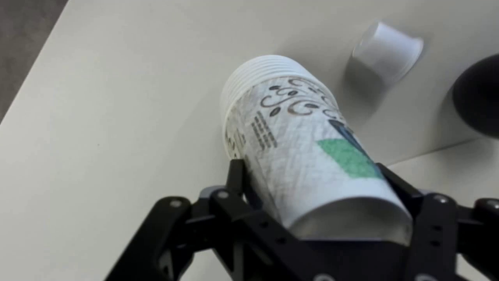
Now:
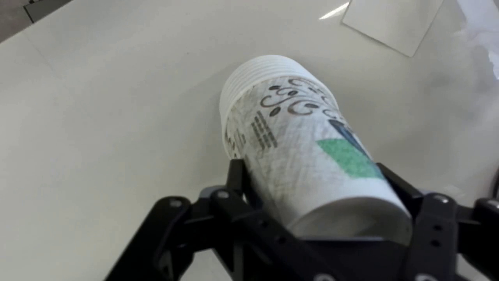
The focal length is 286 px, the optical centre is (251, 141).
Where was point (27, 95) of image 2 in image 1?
[125, 12]
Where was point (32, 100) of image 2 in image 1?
[132, 15]
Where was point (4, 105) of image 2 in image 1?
[111, 31]
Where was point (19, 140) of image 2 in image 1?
[135, 62]
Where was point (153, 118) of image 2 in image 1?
out of view
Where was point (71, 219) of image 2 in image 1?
[204, 128]
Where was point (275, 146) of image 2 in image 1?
moved
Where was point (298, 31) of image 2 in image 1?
out of view
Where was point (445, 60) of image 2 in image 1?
out of view
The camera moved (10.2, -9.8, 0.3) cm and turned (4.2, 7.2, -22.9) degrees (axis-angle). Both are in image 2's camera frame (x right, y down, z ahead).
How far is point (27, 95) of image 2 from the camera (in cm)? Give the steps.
In image 1: (125, 12)
Lens distortion: small
With the camera's turn undone = (125, 12) rotated by (-4.2, -7.2, 22.9) degrees = (145, -16)
Parallax in x = 145 − 27 = 118 px
Pixels from centre = 145 − 251 = -106 px
Depth = (focal length × move right − pixels from centre × move ahead) ÷ parallax = (286 × 10.2 − (-106) × 0.3) ÷ 118 = (2917.2 − (-31.8)) ÷ 118 = 2949 ÷ 118 = 25.0 cm
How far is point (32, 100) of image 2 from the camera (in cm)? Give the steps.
In image 1: (132, 15)
Lens distortion: small
With the camera's turn undone = (132, 15) rotated by (-4.2, -7.2, 22.9) degrees = (150, -10)
Parallax in x = 150 − 32 = 118 px
Pixels from centre = 150 − 251 = -101 px
Depth = (focal length × move right − pixels from centre × move ahead) ÷ parallax = (286 × 10.2 − (-101) × 0.3) ÷ 118 = (2917.2 − (-30.3)) ÷ 118 = 2947.5 ÷ 118 = 25.0 cm
